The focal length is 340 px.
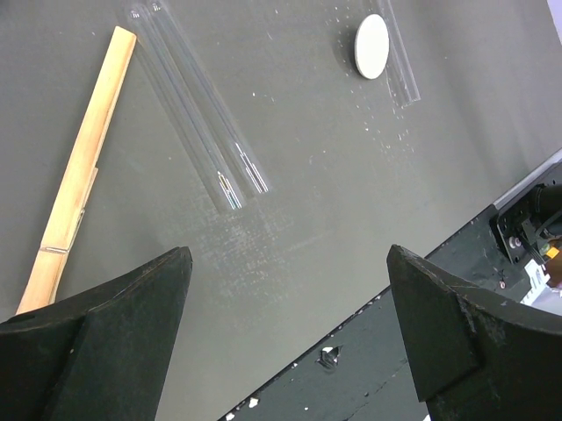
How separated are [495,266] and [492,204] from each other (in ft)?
0.232

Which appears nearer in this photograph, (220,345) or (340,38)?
(220,345)

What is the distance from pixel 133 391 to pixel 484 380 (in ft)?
0.298

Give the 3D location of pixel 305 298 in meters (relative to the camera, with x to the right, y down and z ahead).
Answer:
(0.015, 0.067, 0.261)

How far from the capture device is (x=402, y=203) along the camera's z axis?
323 millimetres

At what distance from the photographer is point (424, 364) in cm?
10.8

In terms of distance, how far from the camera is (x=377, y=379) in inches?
11.03

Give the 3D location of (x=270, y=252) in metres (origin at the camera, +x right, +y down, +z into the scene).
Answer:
(-0.011, 0.030, 0.251)

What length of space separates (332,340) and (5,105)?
0.851 ft

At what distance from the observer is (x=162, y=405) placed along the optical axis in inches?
8.06

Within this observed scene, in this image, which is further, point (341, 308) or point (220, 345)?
point (341, 308)

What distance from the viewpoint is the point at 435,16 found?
0.382 meters

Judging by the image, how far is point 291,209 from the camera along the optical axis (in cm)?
26.4

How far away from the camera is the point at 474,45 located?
0.414 metres

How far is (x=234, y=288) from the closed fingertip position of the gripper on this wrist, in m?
0.099

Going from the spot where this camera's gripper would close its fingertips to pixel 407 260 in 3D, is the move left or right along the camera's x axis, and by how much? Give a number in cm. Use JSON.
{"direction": "right", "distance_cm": 4.3}

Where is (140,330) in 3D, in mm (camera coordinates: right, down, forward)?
(-43, 35, 101)

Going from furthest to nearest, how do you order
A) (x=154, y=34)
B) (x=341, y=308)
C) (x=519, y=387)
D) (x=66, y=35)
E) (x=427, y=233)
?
1. (x=427, y=233)
2. (x=341, y=308)
3. (x=154, y=34)
4. (x=66, y=35)
5. (x=519, y=387)

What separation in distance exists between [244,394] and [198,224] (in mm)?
119

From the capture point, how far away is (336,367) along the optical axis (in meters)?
0.265

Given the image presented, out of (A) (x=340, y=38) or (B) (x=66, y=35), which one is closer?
(B) (x=66, y=35)

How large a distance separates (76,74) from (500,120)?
0.453 m

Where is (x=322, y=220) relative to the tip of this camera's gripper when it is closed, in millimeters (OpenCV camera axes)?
(29, -12, 128)

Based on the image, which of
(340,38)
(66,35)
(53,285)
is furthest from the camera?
(340,38)

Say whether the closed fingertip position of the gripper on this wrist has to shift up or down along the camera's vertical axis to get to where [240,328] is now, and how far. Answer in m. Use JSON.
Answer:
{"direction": "down", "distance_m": 0.061}

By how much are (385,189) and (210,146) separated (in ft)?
0.538

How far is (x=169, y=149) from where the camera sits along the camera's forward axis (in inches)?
8.82
